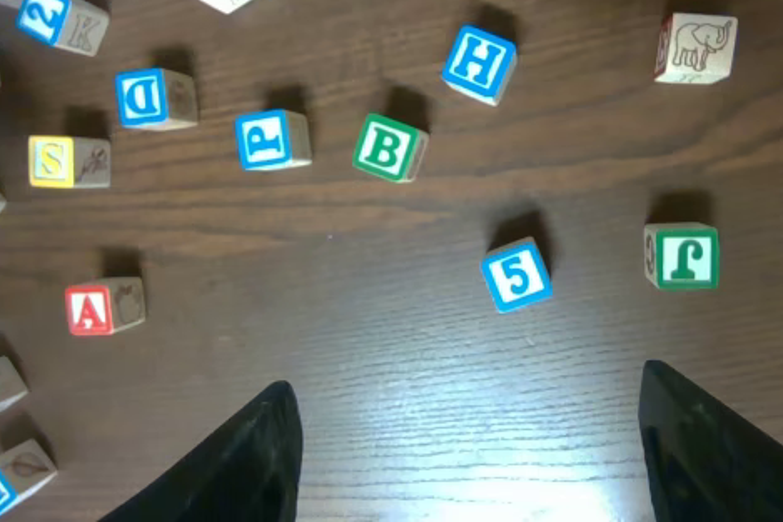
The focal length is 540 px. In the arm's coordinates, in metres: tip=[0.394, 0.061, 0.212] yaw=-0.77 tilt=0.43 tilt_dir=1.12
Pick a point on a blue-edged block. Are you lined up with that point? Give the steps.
Blue-edged block: pixel (513, 264)
Where the gripper would land: (508, 277)
Error right in the image ≈ 0.002 m
Error up in the image ≈ 0.008 m
Image right, in the arm's axes = (cos(yaw), sin(yaw)) = (cos(-0.77), sin(-0.77)) = (0.718, -0.696)
Image up, in the arm's axes = (-sin(yaw), cos(yaw)) = (0.696, 0.718)
Move = error right · image right + error up · image up = 0.002 · (0.718, -0.696) + 0.008 · (0.696, 0.718) = (0.007, 0.004) m
Target = tip + move = (0.394, 0.061) + (0.007, 0.004) = (0.401, 0.065) m
Distance to move = √(0.007² + 0.004²) = 0.008 m
Lined up (within 0.02 m)? 0.008 < 0.02, so yes
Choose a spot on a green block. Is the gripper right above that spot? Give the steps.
Green block: pixel (680, 244)
Where the gripper would land: (508, 277)
Error right in the image ≈ 0.086 m
Error up in the image ≈ 0.019 m
Image right, in the arm's axes = (cos(yaw), sin(yaw)) = (cos(-0.77), sin(-0.77)) = (0.718, -0.696)
Image up, in the arm's axes = (-sin(yaw), cos(yaw)) = (0.696, 0.718)
Move = error right · image right + error up · image up = 0.086 · (0.718, -0.696) + 0.019 · (0.696, 0.718) = (0.075, -0.046) m
Target = tip + move = (0.394, 0.061) + (0.075, -0.046) = (0.469, 0.015) m
Distance to move = √(0.075² + (-0.046)²) = 0.088 m
Lined up (within 0.02 m)? 0.088 ≥ 0.02, so no
